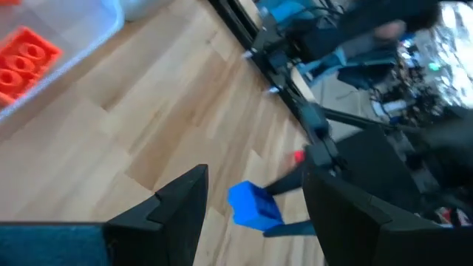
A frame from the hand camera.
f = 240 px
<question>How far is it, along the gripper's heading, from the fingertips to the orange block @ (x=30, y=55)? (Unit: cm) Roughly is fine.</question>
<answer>12</answer>
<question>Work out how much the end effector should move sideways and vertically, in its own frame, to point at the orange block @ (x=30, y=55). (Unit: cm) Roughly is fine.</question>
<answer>19 to the left and 5 up</answer>
